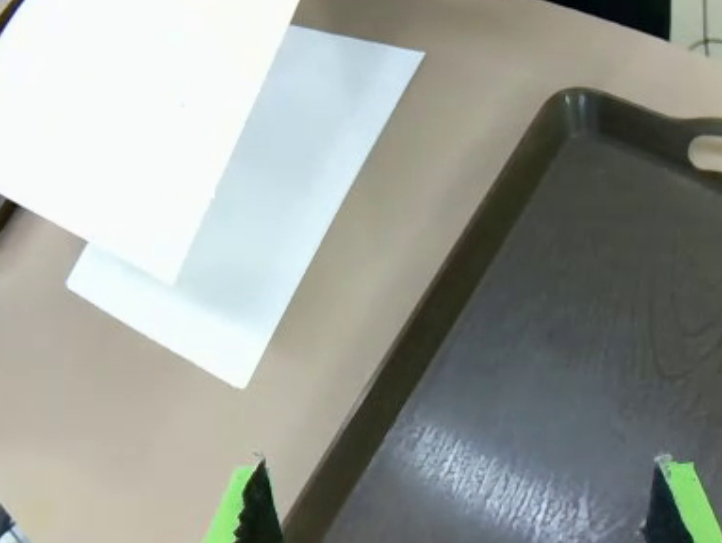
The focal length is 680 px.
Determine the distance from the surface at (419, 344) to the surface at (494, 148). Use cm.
Around 15.7 cm.
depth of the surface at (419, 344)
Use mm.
Around 421 mm.
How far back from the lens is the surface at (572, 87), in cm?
Around 47.5 cm.
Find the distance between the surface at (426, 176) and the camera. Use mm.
Around 486 mm.
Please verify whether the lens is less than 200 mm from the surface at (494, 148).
No.
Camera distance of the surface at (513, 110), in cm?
Around 48.4 cm.
